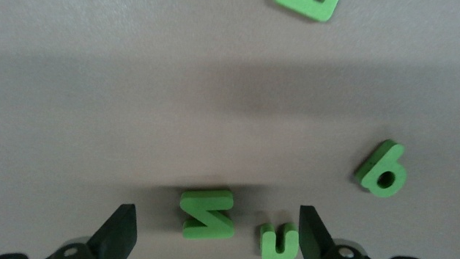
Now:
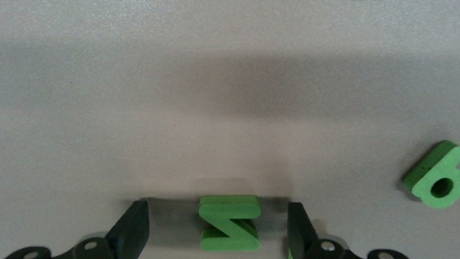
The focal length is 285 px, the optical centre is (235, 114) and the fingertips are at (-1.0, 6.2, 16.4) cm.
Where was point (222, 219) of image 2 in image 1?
[200, 211]
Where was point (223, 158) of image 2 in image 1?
[201, 157]
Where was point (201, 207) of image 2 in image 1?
[181, 200]
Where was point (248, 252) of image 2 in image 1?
[224, 239]
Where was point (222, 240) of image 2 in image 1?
[201, 229]
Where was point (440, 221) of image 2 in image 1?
[388, 208]
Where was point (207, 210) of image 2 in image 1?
[187, 203]
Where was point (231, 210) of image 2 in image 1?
[208, 202]
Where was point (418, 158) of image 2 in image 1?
[367, 155]
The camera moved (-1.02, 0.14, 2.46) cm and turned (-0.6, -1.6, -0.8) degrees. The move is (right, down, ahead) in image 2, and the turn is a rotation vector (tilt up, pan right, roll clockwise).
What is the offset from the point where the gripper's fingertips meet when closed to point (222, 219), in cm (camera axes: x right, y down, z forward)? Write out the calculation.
Same point in image 1: (200, 211)
Lens distortion: small
With the camera's turn undone = (200, 211) rotated by (0.6, 1.6, 0.8) degrees = (207, 207)
Parallax in x = 207 - 222 = -15 px
Pixels from centre = 207 - 235 = -28 px
Depth = (focal length * move right - pixels from centre * move ahead) / parallax = (285 * (-1.02) - (-28) * 2.46) / (-15) = (-290.7 - (-68.88)) / (-15) = -221.82 / (-15) = 14.8 cm
Right of the camera = (x - centre x) * depth / focal length = (222 - 235) * 14.8 / 285 = -0.7 cm
Down from the camera = (y - centre y) * depth / focal length = (219 - 114) * 14.8 / 285 = 5.5 cm
Offset = (right, down, depth) - fingertips = (-0.7, 5.5, 14.8) - (-1.0, 6.2, 16.4) = (0.3, -0.7, -1.6) cm
Between the fingers? yes
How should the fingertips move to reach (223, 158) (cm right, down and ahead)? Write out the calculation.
Same point in image 1: (201, 157)
Lens distortion: small, but the shift is too small to rely on once the turn is undone
Depth by eye ~ 14.5 cm
Right of the camera = (x - centre x) * depth / focal length = (223 - 235) * 14.5 / 285 = -0.6 cm
Down from the camera = (y - centre y) * depth / focal length = (158 - 114) * 14.5 / 285 = 2.2 cm
Offset = (right, down, depth) - fingertips = (-0.6, 2.2, 14.5) - (-1.0, 6.2, 16.4) = (0.4, -4.0, -1.9) cm
Between the fingers? no
